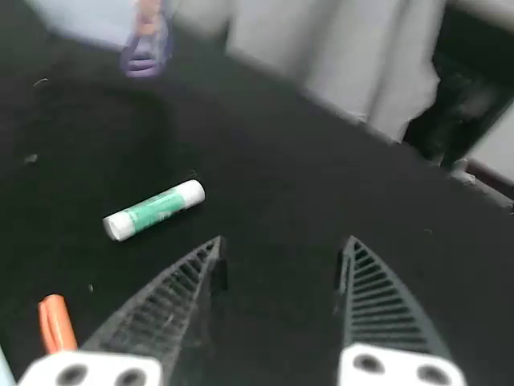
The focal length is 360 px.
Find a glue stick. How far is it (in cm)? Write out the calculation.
Position in the image: (154, 209)
Edges: (107, 232), (203, 188)
Apparent span = sqrt((203 - 107)**2 + (232 - 188)**2) = 106 px
Physical span ~ 8.6 cm
Depth = focal length * physical span / apparent span = 360 * 8.6 / 106 = 29.2 cm
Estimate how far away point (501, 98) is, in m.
1.322
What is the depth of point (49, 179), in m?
0.303
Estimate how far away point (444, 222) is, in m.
0.376
